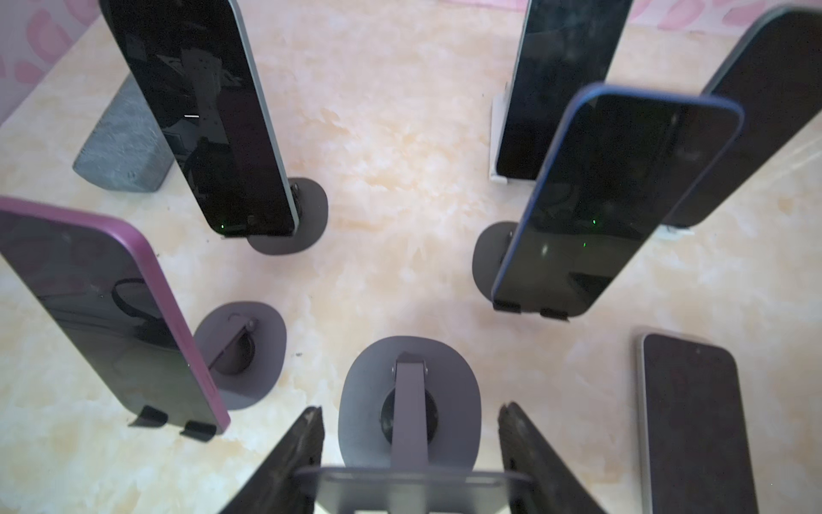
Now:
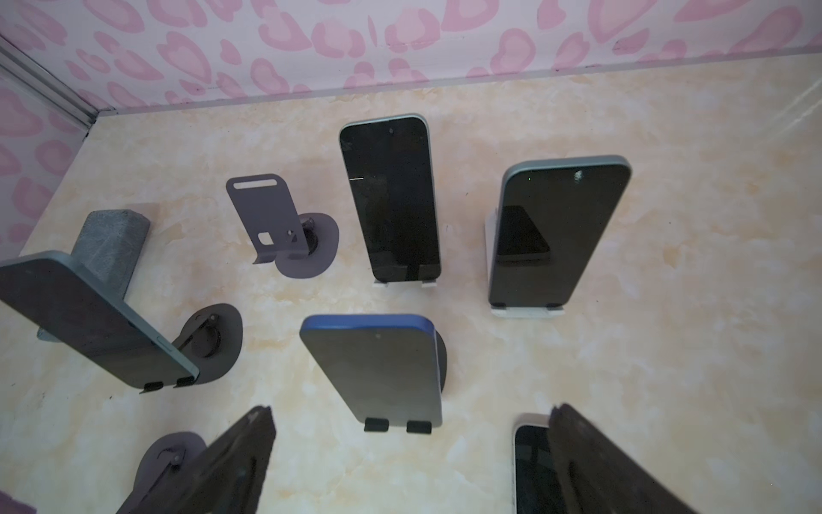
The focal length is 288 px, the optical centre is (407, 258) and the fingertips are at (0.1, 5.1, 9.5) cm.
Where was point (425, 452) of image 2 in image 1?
[541, 351]
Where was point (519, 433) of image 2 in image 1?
[646, 341]
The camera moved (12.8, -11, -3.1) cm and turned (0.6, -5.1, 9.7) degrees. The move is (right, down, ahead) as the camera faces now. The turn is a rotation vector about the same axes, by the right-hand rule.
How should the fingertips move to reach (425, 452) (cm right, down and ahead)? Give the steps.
Same point in image 1: (541, 351)
Lens distortion: small
Without the rotation = (541, 351) rotated by (-0.6, 5.1, -9.7) degrees = (589, 332)
Disparity in x = 589 − 425 = 164 px
Pixels from centre = 589 − 407 = 182 px
Depth = (focal length × move right − pixels from centre × move ahead) ÷ disparity = (288 × 12.8 − 182 × (-3.1)) ÷ 164 = (3686.4 − (-564.2)) ÷ 164 = 4250.6 ÷ 164 = 25.9 cm
Right of the camera ≈ 1.6 cm
Down from the camera ≈ 16.2 cm
From the fingertips = (right, down, depth) − fingertips = (1.6, 16.2, 25.9) − (0.1, 5.1, 9.5) = (1.5, 11.1, 16.4) cm
If I closed now, would that point be between the fingertips? no
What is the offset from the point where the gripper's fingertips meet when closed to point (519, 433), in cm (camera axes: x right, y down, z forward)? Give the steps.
Same point in image 1: (646, 341)
Lens distortion: small
Without the rotation = (646, 341) rotated by (-0.6, 5.1, -9.7) degrees = (706, 304)
Disparity in x = 706 − 519 = 187 px
Pixels from centre = 706 − 407 = 299 px
Depth = (focal length × move right − pixels from centre × move ahead) ÷ disparity = (288 × 12.8 − 299 × (-3.1)) ÷ 187 = (3686.4 − (-926.9)) ÷ 187 = 4613.3 ÷ 187 = 24.7 cm
Right of the camera ≈ 9.6 cm
Down from the camera ≈ 14.0 cm
From the fingertips = (right, down, depth) − fingertips = (9.6, 14.0, 24.7) − (0.1, 5.1, 9.5) = (9.5, 8.9, 15.2) cm
If I closed now, would that point be between the fingertips? no
